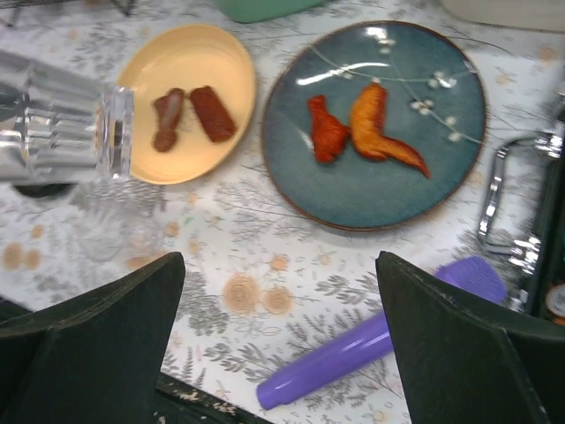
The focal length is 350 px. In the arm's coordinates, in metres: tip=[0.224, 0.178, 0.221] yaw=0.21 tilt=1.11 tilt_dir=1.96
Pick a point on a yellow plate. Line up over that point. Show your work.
Yellow plate: pixel (189, 57)
Where the gripper would land: (353, 277)
Offset right in the picture ≈ -0.188 m
Offset up in the picture ≈ 0.272 m
Picture right, in the arm's axes = (cos(yaw), sin(yaw)) = (cos(0.21), sin(0.21)) = (0.978, 0.208)
Picture up, in the arm's axes = (-sin(yaw), cos(yaw)) = (-0.208, 0.978)
Move = offset right · picture right + offset up · picture up = -0.188 · (0.978, 0.208) + 0.272 · (-0.208, 0.978) = (-0.240, 0.227) m
New position = tip + move = (0.224, 0.178) + (-0.240, 0.227) = (-0.016, 0.405) m
Distance to move = √((-0.240)² + 0.227²) = 0.330 m
Lined up already (within 0.02 m)? 0.330 ≥ 0.02, so no
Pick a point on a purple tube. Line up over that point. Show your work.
Purple tube: pixel (365, 344)
Where the gripper would land: (353, 277)
Offset right in the picture ≈ 0.013 m
Offset up in the picture ≈ -0.057 m
Picture right, in the arm's axes = (cos(yaw), sin(yaw)) = (cos(0.21), sin(0.21)) = (0.978, 0.208)
Picture up, in the arm's axes = (-sin(yaw), cos(yaw)) = (-0.208, 0.978)
Move = offset right · picture right + offset up · picture up = 0.013 · (0.978, 0.208) + (-0.057) · (-0.208, 0.978) = (0.025, -0.053) m
New position = tip + move = (0.224, 0.178) + (0.025, -0.053) = (0.249, 0.125) m
Distance to move = √(0.025² + (-0.053)²) = 0.059 m
Lined up already (within 0.02 m)? 0.059 ≥ 0.02, so no
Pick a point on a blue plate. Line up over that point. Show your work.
Blue plate: pixel (436, 112)
Where the gripper would land: (353, 277)
Offset right in the picture ≈ 0.086 m
Offset up in the picture ≈ 0.151 m
Picture right, in the arm's axes = (cos(yaw), sin(yaw)) = (cos(0.21), sin(0.21)) = (0.978, 0.208)
Picture up, in the arm's axes = (-sin(yaw), cos(yaw)) = (-0.208, 0.978)
Move = offset right · picture right + offset up · picture up = 0.086 · (0.978, 0.208) + 0.151 · (-0.208, 0.978) = (0.053, 0.166) m
New position = tip + move = (0.224, 0.178) + (0.053, 0.166) = (0.277, 0.344) m
Distance to move = √(0.053² + 0.166²) = 0.174 m
Lined up already (within 0.02 m)? 0.174 ≥ 0.02, so no
